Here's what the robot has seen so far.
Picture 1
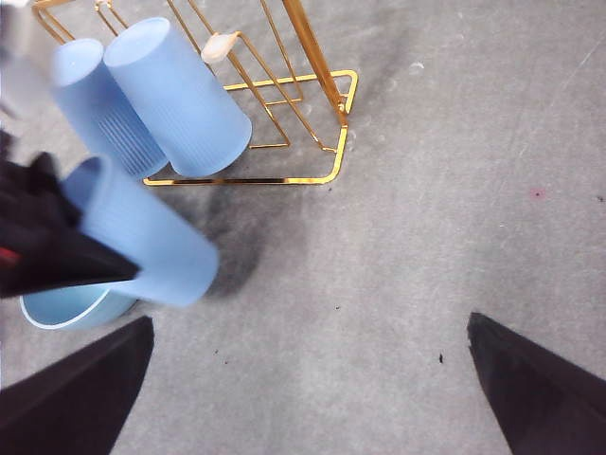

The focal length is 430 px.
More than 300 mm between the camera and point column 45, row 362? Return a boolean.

true

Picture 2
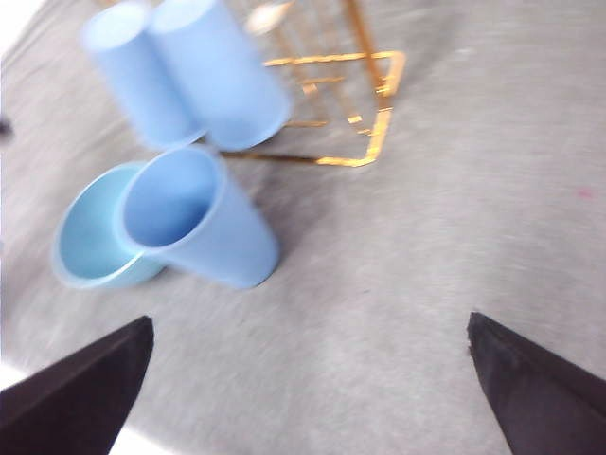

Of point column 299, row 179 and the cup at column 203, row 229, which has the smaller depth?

the cup at column 203, row 229

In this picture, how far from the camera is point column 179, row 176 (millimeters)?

approx. 320 mm

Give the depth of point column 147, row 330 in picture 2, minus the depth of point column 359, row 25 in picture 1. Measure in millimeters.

-327 mm

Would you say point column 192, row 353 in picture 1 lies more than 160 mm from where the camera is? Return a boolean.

true

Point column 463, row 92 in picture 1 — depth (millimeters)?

approx. 358 mm

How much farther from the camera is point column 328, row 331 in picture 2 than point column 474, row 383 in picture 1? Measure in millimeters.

51 mm

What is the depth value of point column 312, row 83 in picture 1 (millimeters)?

approx. 436 mm

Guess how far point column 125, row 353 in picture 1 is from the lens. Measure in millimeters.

approx. 107 mm

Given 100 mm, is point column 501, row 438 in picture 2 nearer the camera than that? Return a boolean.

false

